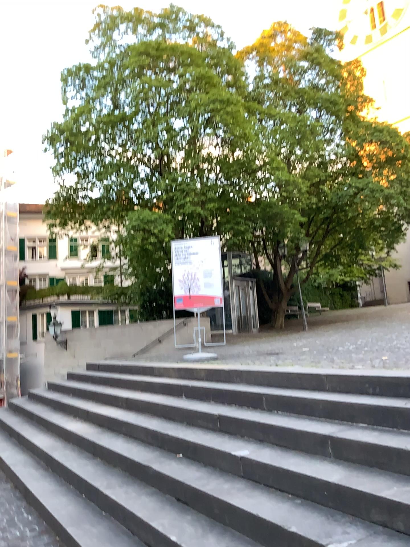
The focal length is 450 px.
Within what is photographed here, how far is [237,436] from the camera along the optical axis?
362 cm

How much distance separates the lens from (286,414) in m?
3.48

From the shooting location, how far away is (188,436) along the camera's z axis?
379cm

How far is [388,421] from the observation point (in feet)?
9.40

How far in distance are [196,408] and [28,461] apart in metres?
1.98

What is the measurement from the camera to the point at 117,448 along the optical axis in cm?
415

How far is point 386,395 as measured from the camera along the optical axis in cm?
325

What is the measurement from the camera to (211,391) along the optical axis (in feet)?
15.4

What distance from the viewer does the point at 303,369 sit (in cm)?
415

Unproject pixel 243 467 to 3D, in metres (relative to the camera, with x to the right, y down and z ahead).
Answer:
(0.26, 1.35, 3.06)

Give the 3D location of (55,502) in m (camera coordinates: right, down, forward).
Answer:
(-1.22, 1.93, 3.73)

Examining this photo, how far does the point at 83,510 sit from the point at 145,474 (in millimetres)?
530

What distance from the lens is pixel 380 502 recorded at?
86.6 inches

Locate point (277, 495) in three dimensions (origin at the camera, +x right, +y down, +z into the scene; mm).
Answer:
(430, 1332, 2652)
